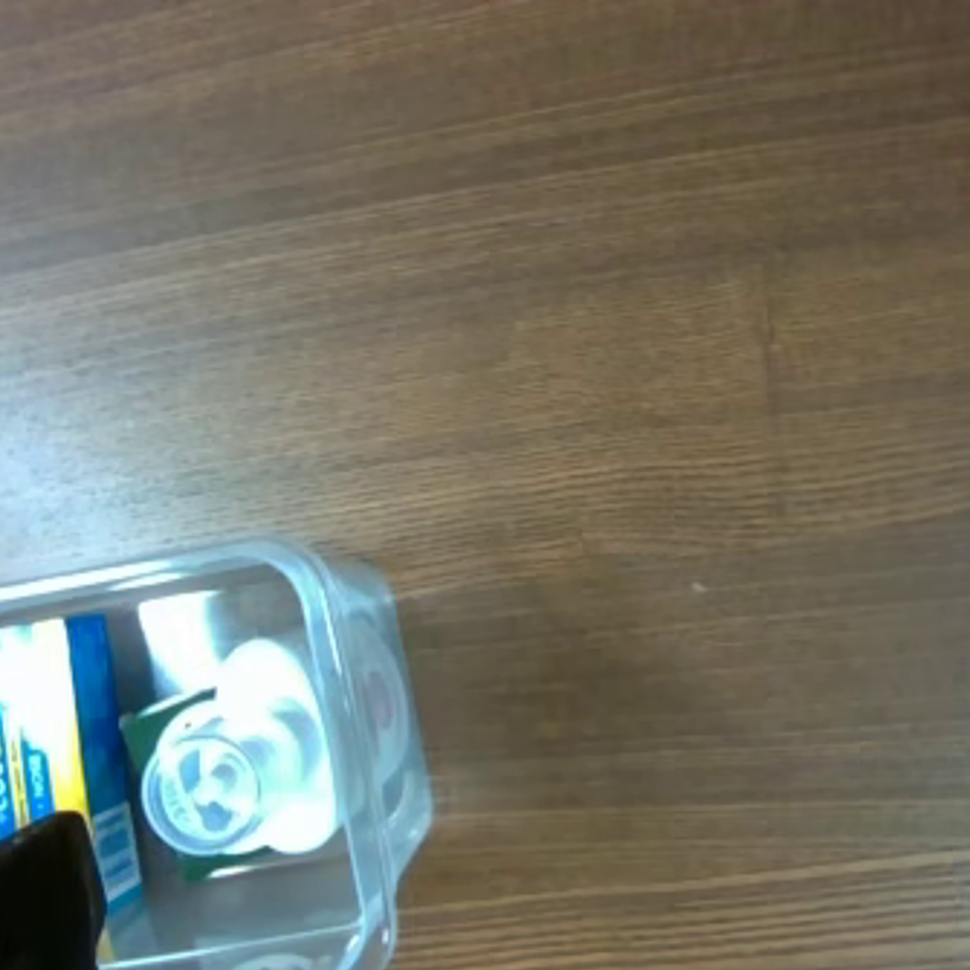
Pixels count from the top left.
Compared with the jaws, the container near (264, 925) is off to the left.
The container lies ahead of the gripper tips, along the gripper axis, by 19.3 cm.
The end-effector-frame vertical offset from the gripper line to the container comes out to 22.5 cm down.
